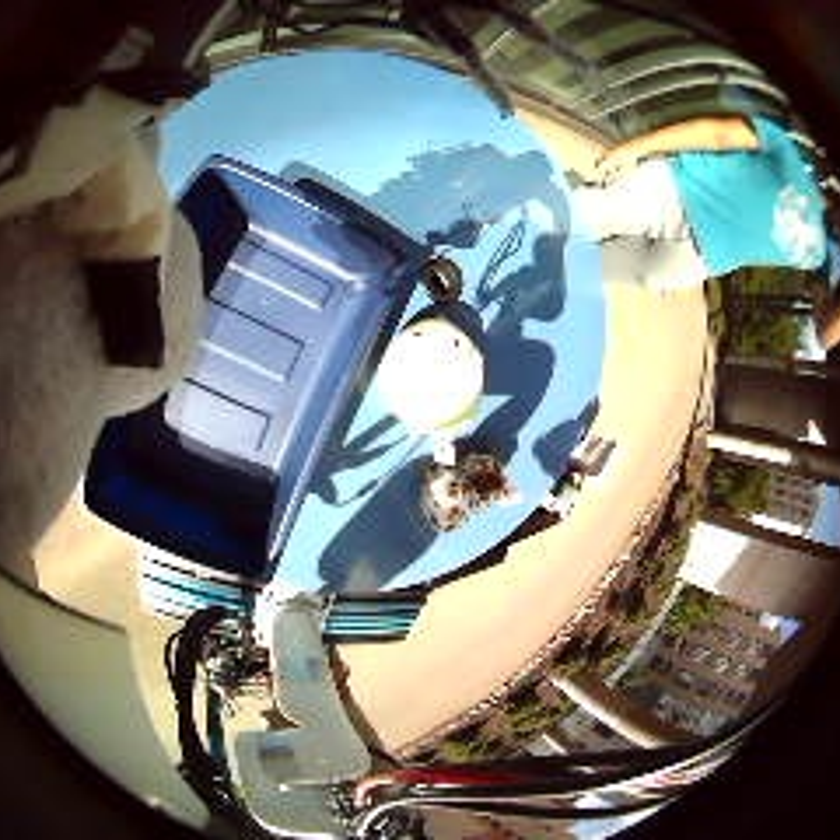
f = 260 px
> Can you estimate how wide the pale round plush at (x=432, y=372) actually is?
4.7 in.
